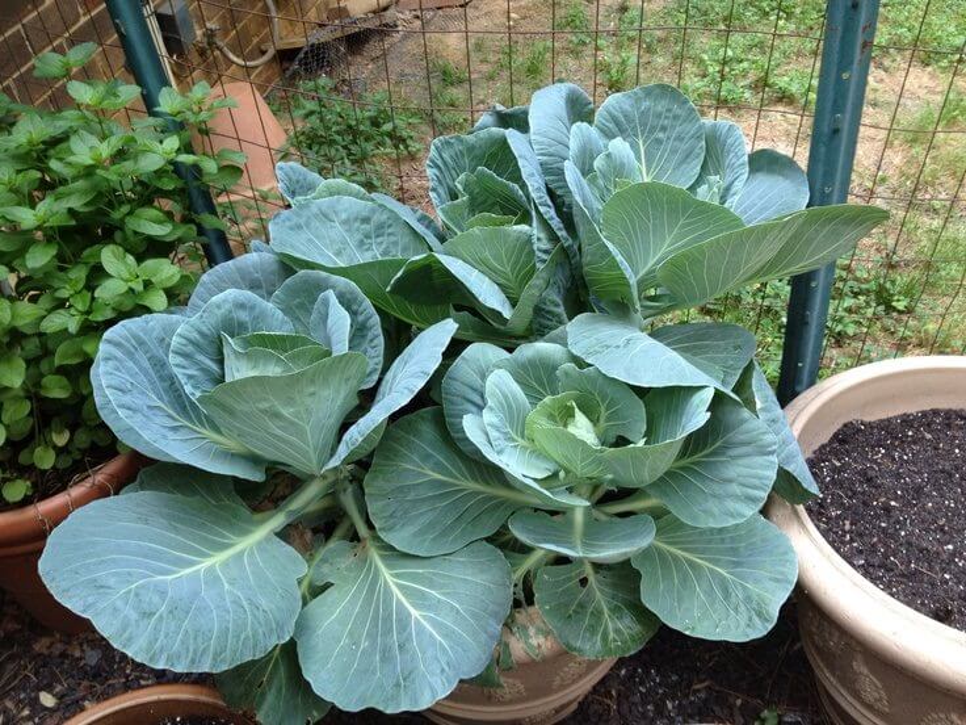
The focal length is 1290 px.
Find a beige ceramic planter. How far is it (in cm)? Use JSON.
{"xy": [526, 684], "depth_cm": 131.2}
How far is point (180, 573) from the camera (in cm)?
117.5
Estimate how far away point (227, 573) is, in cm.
119.5
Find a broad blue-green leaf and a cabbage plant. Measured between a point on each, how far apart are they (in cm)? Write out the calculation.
Broad blue-green leaf: pixel (176, 578), depth ≈ 116.6 cm
Cabbage plant: pixel (261, 529), depth ≈ 126.5 cm
Offset across the image ≈ 6.8 cm
Depth offset = 126.5 − 116.6 = 9.9 cm
Distance = √(offset across the image² + depth offset²) = √(6.8² + 9.9²) = 12.0 cm
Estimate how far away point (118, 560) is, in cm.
115.3
